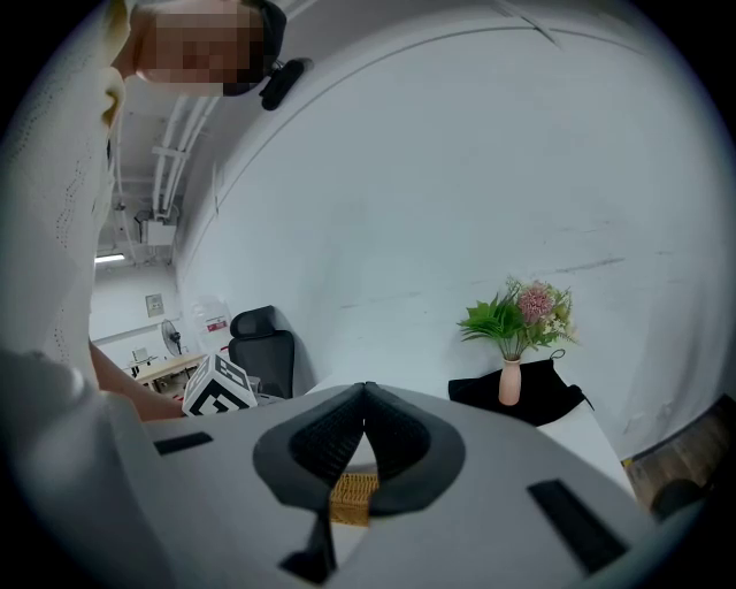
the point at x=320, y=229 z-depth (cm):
66.4
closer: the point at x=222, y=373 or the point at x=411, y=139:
point at x=222, y=373
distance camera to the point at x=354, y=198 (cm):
57.5
